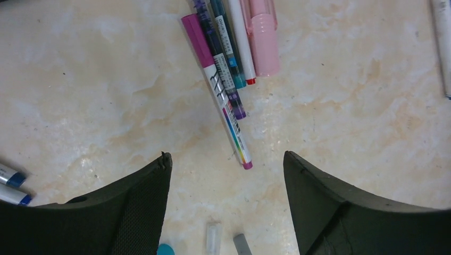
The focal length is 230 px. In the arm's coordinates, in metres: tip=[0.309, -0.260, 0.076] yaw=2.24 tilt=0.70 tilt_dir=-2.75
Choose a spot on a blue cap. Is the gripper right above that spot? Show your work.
Blue cap: at (16, 180)
Spot straight below the gripper: (213, 135)
Error right in the image ≈ -0.156 m
Error up in the image ≈ -0.027 m
Image right, in the arm's axes = (cos(yaw), sin(yaw)) = (cos(2.24), sin(2.24)) = (-0.620, 0.784)
Image up, in the arm's axes = (-sin(yaw), cos(yaw)) = (-0.784, -0.620)
Move = error right × image right + error up × image up = -0.156 × (-0.620, 0.784) + (-0.027) × (-0.784, -0.620) = (0.118, -0.106) m
Target = tip + move = (0.309, -0.260) + (0.118, -0.106) = (0.427, -0.366) m
Distance to move = √(0.118² + (-0.106)²) = 0.159 m
Lined up (within 0.02 m)? 0.159 ≥ 0.02, so no
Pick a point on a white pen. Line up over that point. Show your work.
White pen: at (235, 17)
Spot straight below the gripper: (213, 135)
Error right in the image ≈ 0.017 m
Error up in the image ≈ 0.099 m
Image right, in the arm's axes = (cos(yaw), sin(yaw)) = (cos(2.24), sin(2.24)) = (-0.620, 0.784)
Image up, in the arm's axes = (-sin(yaw), cos(yaw)) = (-0.784, -0.620)
Move = error right × image right + error up × image up = 0.017 × (-0.620, 0.784) + 0.099 × (-0.784, -0.620) = (-0.088, -0.048) m
Target = tip + move = (0.309, -0.260) + (-0.088, -0.048) = (0.221, -0.308) m
Distance to move = √((-0.088)² + (-0.048)²) = 0.100 m
Lined up to begin with (within 0.02 m)? 0.100 ≥ 0.02, so no
